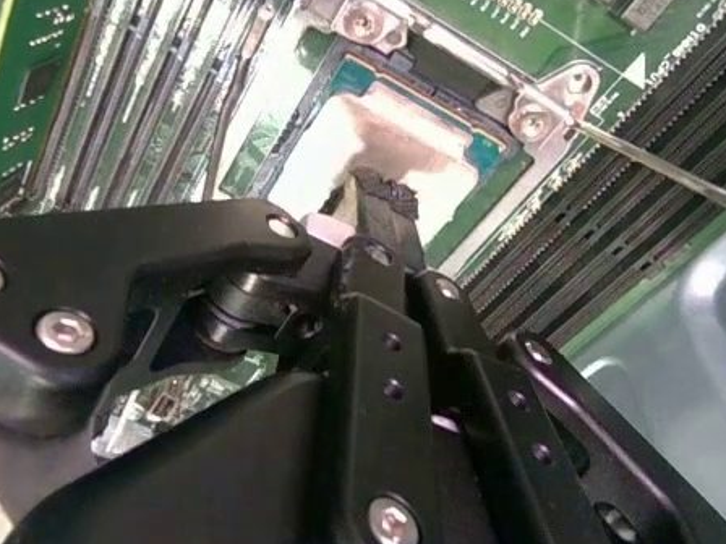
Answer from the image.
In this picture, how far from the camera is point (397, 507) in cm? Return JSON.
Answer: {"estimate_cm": 6.5}
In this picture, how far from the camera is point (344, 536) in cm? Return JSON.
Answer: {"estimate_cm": 6.0}
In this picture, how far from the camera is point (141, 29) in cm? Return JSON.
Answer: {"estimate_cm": 14.3}
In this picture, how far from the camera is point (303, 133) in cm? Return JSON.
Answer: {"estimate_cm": 15.3}
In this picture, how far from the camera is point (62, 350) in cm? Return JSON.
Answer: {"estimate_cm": 6.4}
